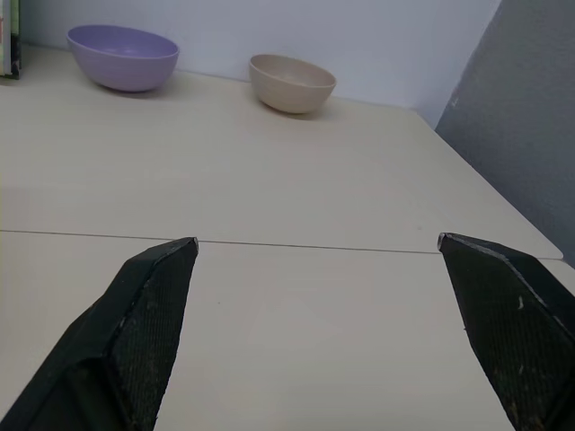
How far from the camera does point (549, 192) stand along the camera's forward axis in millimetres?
541

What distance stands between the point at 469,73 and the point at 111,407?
2.729 feet

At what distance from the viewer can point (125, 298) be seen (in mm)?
65

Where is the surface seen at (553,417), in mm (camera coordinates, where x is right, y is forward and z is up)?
(49, 63, -36)

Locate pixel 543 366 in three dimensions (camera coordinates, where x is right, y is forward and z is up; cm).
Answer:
(4.7, 6.3, -2.7)

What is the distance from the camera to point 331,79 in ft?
1.93

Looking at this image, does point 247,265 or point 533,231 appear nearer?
point 247,265

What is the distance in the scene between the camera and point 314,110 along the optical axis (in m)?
0.61

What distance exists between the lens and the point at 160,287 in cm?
7.5

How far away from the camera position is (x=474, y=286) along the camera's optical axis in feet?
0.28

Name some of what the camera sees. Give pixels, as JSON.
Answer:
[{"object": "bare counter", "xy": [270, 180]}]

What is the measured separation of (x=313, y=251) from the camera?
32.0cm

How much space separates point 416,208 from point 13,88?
0.51m

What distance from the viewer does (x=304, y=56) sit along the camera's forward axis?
633 mm

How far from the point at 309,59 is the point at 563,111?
41.3cm

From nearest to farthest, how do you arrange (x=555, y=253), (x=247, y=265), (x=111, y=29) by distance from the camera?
(x=247, y=265)
(x=555, y=253)
(x=111, y=29)

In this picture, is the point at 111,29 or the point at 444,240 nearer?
the point at 444,240

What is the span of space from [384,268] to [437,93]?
0.57 m
